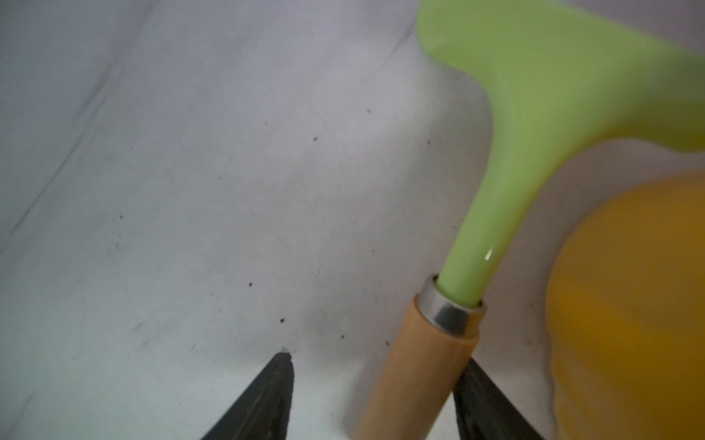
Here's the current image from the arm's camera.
<question>Determine whether the surface at [530, 294] is positioned at a distance of less than 4 cm from the camera.</question>
<answer>no</answer>
<question>More than 20 cm between the camera and the surface at [538, 270]?</question>
<answer>no</answer>
<question>How far is the surface at [299, 353] from the surface at [538, 270]?</question>
<answer>9.9 cm</answer>
<question>How far away does the surface at [173, 131] sit from the point where this was shot?</question>
<answer>9.5 cm</answer>
